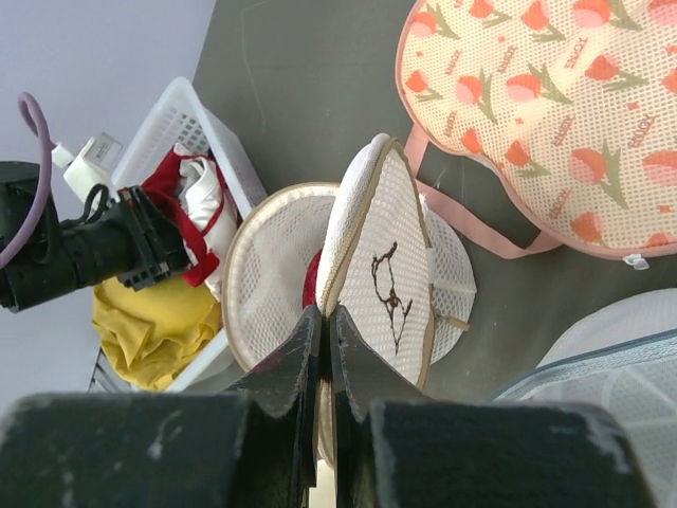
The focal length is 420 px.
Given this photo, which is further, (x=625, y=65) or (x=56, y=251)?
(x=56, y=251)

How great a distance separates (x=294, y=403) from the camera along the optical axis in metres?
0.07

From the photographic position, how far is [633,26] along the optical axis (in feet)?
0.92

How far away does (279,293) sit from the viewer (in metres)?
0.35

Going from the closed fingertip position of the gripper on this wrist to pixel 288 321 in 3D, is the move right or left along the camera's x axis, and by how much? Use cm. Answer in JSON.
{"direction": "left", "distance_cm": 4.0}

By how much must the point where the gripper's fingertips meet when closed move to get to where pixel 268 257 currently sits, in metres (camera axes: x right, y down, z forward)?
(-0.053, -0.020, 0.188)

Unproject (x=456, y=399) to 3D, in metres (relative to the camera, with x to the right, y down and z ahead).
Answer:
(0.100, 0.120, 0.349)

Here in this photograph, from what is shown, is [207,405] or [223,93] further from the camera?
[223,93]

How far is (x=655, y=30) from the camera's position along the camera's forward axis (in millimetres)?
270

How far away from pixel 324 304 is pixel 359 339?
0.086ft

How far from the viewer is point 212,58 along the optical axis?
68.4cm

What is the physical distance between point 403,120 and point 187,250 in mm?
255

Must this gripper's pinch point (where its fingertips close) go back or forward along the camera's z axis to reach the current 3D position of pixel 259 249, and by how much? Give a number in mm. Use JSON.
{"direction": "forward", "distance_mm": 180}

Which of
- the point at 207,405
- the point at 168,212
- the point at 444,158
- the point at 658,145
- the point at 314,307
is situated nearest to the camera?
the point at 207,405

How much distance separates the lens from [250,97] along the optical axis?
23.54 inches

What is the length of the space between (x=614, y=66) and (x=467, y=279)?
7.22 inches

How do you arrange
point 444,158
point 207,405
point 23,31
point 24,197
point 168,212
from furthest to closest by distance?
1. point 23,31
2. point 168,212
3. point 444,158
4. point 24,197
5. point 207,405

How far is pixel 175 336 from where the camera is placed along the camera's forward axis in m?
0.47

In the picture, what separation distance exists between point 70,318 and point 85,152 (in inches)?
18.06

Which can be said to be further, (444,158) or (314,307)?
(444,158)

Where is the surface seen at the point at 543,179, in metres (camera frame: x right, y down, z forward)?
(0.153, -0.058, 0.307)

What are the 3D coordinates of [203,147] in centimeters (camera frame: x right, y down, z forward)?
(-19.3, -15.8, 59.2)

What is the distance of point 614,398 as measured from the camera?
0.28 m

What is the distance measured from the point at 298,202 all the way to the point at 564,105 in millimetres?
209

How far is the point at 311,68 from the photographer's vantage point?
0.53 metres

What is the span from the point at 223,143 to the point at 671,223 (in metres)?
0.41

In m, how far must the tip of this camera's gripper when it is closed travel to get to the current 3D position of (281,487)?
0.10
